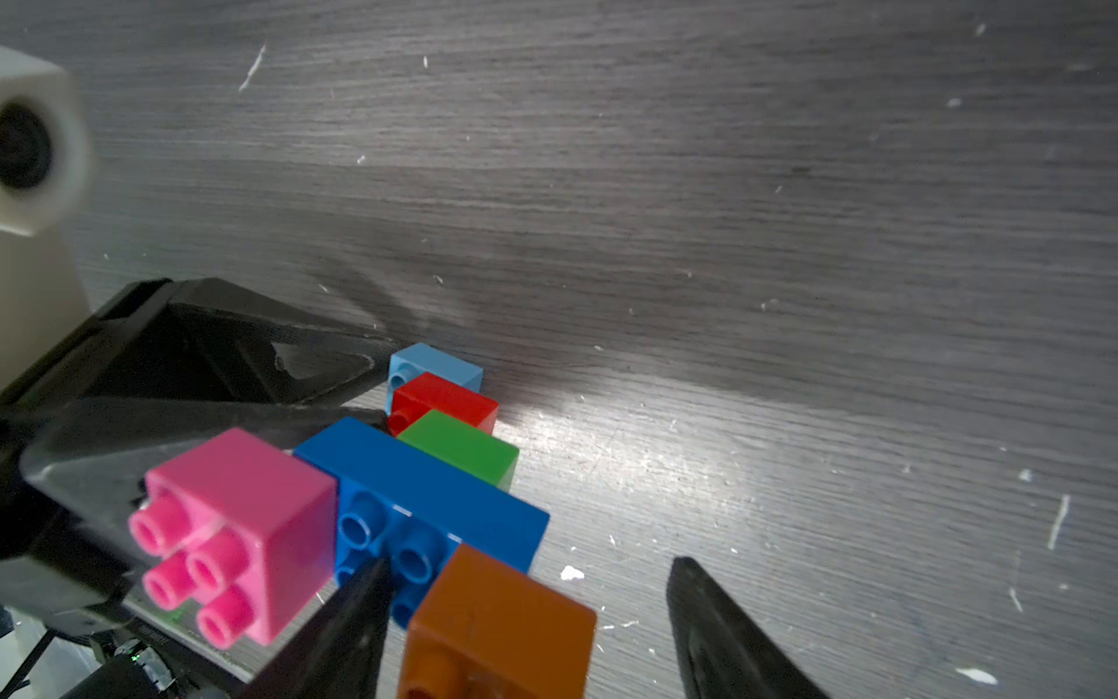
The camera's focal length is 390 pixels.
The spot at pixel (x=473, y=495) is 64 mm above the table.
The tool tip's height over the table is 63 mm.
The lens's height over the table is 135 mm.
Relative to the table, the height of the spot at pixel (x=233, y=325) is 38 mm.
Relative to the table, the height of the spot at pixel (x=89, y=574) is 96 mm.
